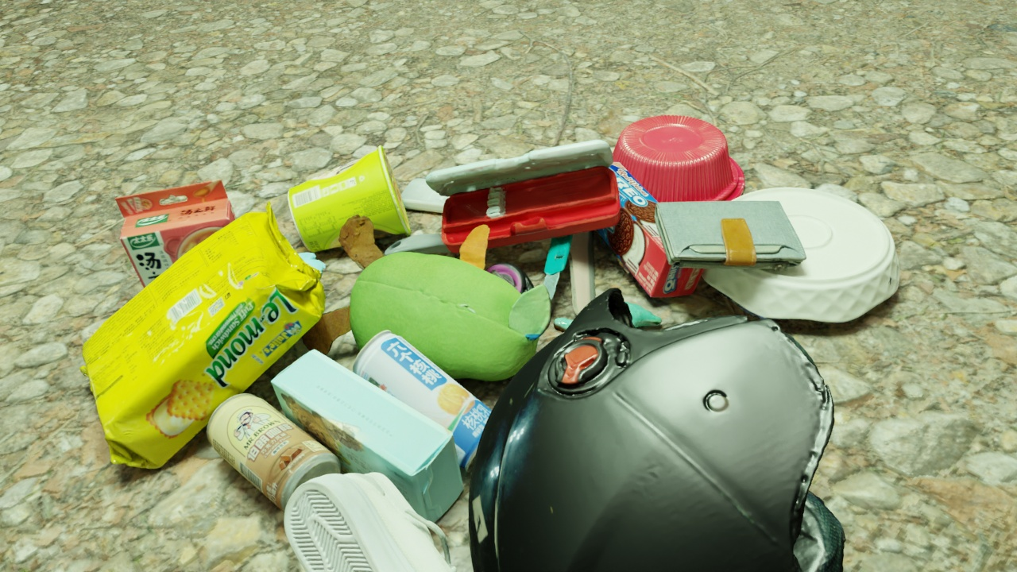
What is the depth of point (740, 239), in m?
0.71
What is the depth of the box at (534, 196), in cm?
78.7
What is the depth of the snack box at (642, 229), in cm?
82.5
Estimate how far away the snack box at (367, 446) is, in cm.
61.2
